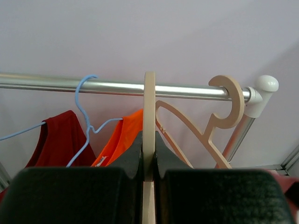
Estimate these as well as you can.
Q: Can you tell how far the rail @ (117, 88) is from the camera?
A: 23.2cm
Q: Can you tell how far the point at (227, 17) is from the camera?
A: 41.3cm
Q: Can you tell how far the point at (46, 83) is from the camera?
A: 21.8cm
